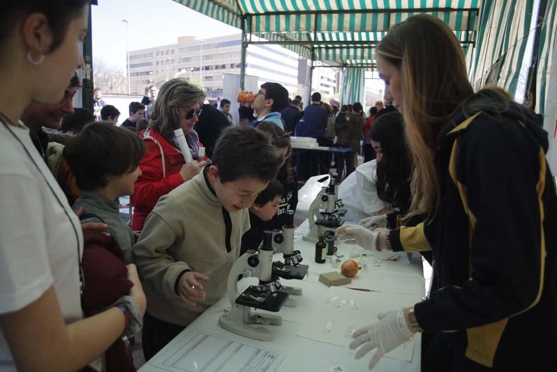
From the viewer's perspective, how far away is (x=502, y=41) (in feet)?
11.2

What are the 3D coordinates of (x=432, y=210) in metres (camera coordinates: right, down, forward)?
(0.47, 0.08, 1.19)

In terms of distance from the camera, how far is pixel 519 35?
2751 mm

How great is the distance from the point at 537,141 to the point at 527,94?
147 centimetres

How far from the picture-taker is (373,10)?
6151mm

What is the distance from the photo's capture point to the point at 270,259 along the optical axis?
1299 millimetres

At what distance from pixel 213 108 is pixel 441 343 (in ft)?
9.14

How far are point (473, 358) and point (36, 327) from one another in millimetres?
943

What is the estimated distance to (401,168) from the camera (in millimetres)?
2462

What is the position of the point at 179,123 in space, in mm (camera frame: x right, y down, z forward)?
(-556, -350, 2178)

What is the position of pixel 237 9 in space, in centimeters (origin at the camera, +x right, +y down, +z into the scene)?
(-69, -294, 653)

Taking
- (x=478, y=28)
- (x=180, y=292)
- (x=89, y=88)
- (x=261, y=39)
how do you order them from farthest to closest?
1. (x=261, y=39)
2. (x=478, y=28)
3. (x=89, y=88)
4. (x=180, y=292)

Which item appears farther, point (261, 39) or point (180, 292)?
point (261, 39)

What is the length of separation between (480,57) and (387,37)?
4463 millimetres

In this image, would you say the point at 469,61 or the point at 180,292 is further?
the point at 469,61

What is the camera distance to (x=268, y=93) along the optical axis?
10.8 feet

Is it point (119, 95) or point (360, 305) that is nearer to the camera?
point (360, 305)

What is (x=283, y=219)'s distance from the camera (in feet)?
7.08

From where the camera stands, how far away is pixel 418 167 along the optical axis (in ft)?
3.83

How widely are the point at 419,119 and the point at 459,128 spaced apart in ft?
0.68

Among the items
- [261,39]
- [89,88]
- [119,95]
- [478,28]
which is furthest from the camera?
[119,95]

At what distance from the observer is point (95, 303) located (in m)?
0.74

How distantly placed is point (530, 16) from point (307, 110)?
16.3ft
